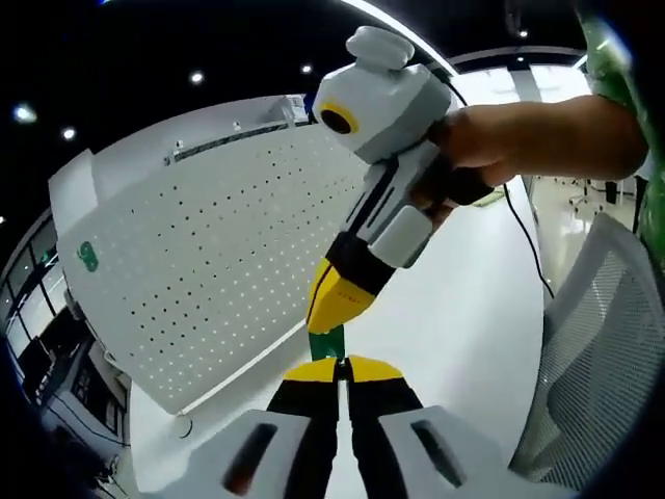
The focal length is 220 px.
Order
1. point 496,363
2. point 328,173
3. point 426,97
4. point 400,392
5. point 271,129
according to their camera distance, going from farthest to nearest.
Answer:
1. point 271,129
2. point 328,173
3. point 496,363
4. point 426,97
5. point 400,392

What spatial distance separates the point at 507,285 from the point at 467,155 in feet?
1.073

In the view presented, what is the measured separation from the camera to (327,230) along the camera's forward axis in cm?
46.3

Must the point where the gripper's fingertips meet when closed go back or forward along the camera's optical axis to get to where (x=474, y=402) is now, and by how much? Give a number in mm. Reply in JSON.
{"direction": "forward", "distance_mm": 47}

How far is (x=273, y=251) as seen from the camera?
0.380 meters

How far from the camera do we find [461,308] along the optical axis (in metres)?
0.318

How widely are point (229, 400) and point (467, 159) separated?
0.438m

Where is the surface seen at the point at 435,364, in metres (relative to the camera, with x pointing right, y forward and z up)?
(0.131, 0.247, -0.147)

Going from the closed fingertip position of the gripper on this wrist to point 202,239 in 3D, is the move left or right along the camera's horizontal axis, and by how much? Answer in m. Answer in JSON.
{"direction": "left", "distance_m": 0.207}

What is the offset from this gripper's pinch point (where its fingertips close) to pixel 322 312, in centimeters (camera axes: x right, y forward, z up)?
(-0.7, 0.2, 1.6)

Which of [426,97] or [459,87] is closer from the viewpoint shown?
[426,97]

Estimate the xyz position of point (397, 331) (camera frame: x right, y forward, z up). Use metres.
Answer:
(0.096, 0.333, -0.125)

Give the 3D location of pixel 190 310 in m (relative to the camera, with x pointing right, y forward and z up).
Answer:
(-0.231, 0.279, -0.087)

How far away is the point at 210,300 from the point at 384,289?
1.107 feet

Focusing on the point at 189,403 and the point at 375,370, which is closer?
the point at 375,370

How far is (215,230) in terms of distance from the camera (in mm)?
305

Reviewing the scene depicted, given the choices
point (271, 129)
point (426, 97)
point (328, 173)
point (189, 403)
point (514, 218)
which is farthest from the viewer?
point (271, 129)

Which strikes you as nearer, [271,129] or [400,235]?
[400,235]

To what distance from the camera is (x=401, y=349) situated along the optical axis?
0.966 ft

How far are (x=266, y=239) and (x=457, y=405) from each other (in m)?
0.380

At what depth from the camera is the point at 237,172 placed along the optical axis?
1.050ft

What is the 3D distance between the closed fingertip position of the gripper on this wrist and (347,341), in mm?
244

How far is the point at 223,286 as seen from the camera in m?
0.319

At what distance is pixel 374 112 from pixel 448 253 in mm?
468

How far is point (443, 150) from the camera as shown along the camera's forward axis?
101 millimetres

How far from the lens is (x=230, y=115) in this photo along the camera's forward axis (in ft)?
7.679

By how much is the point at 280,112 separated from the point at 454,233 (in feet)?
9.515
